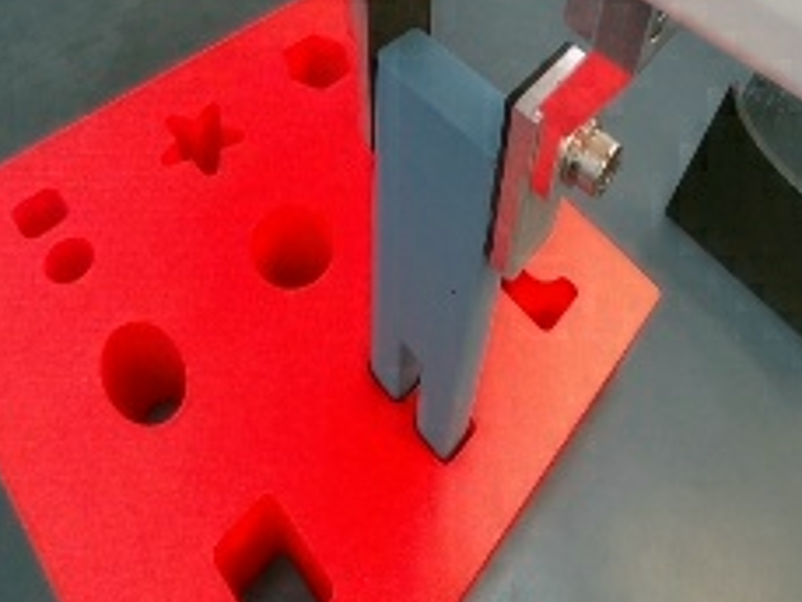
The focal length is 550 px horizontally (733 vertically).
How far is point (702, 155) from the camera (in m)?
0.305
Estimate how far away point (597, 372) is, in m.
0.221
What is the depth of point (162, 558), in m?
0.170
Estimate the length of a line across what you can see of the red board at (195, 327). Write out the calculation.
Real size ≈ 22.9 cm
Opposite edges: (15, 161), (471, 581)
Size in the image = √((471 − 15)² + (581 − 161)²) = 620 px
